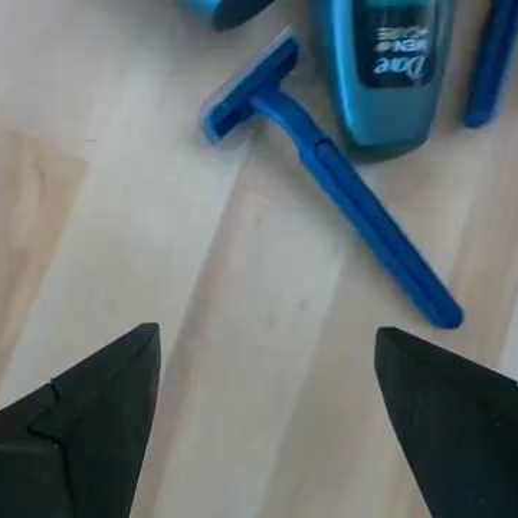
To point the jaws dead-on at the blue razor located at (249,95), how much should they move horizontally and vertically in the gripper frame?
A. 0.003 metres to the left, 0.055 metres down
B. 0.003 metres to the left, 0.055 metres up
B. 0.003 metres to the left, 0.055 metres up

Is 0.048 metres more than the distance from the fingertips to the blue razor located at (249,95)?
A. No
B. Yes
A. No

